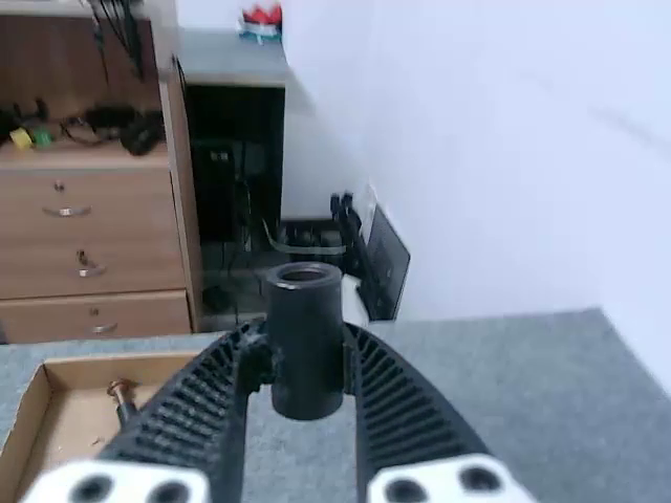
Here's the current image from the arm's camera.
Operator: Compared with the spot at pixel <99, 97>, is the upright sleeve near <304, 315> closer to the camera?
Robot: Yes
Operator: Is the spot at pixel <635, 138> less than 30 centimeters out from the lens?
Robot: No
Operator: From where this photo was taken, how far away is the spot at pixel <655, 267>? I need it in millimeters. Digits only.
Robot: 485
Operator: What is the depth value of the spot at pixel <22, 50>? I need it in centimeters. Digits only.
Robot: 110
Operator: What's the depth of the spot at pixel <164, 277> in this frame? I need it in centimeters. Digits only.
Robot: 123
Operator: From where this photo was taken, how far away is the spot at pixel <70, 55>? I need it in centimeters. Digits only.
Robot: 113
